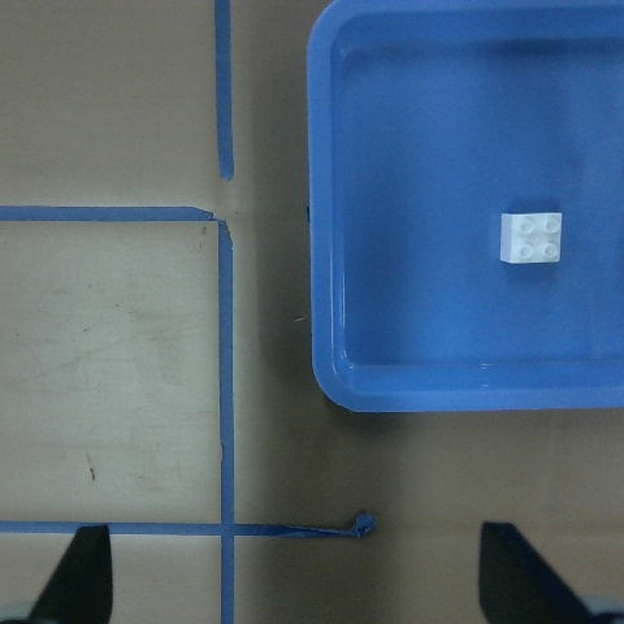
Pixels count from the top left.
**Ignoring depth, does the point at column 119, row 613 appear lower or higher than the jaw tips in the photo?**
lower

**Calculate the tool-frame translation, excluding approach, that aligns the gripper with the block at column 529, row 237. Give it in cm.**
16.9 cm to the right, 8.3 cm up

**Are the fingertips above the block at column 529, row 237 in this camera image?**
no

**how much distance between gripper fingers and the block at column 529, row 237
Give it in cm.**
30.6 cm

